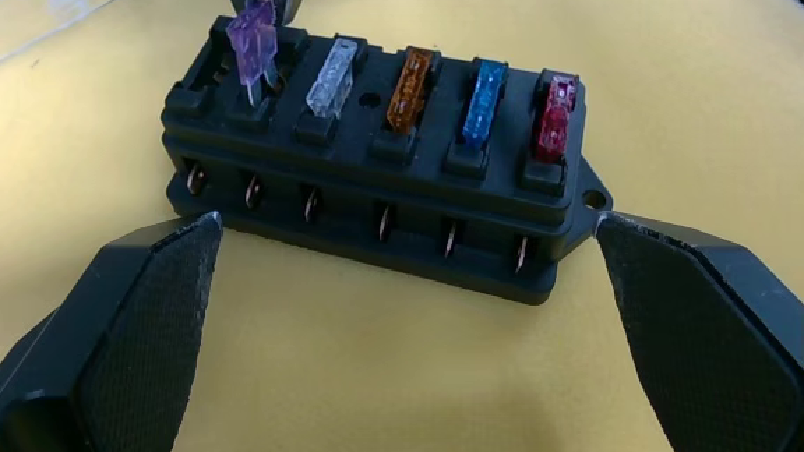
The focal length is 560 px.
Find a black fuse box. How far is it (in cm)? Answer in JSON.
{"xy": [423, 205], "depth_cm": 11.8}
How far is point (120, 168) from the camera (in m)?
0.153
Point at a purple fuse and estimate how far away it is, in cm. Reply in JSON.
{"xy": [250, 31], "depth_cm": 11.2}
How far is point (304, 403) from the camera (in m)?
0.114
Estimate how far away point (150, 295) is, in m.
0.072
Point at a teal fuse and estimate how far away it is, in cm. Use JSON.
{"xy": [492, 73], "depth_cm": 12.6}
